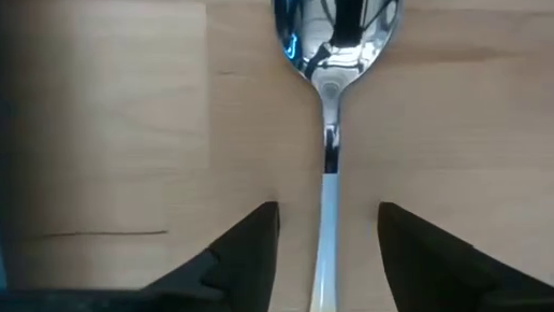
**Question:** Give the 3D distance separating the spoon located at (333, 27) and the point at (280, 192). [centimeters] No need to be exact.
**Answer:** About 5 centimeters

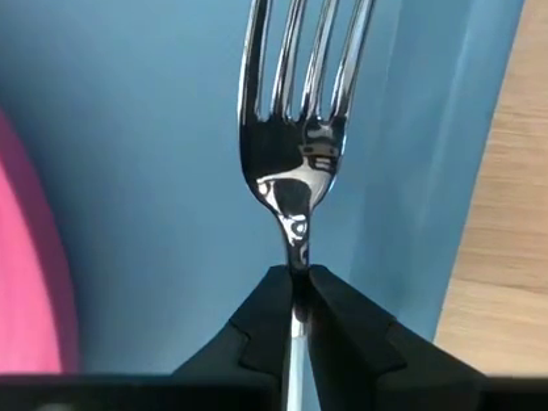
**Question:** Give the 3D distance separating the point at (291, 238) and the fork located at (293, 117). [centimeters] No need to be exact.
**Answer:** About 3 centimeters

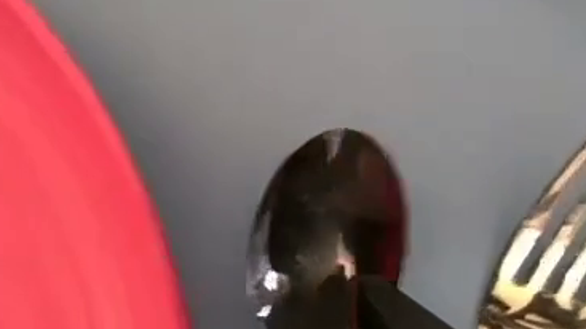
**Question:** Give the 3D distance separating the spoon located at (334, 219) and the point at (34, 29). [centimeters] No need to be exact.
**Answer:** About 7 centimeters

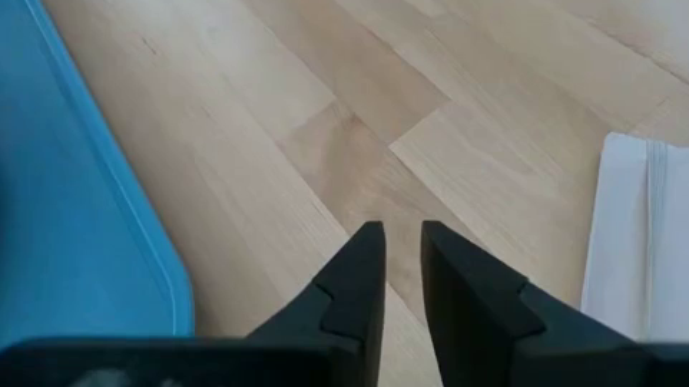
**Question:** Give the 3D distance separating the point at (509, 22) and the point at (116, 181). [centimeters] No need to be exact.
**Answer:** About 24 centimeters

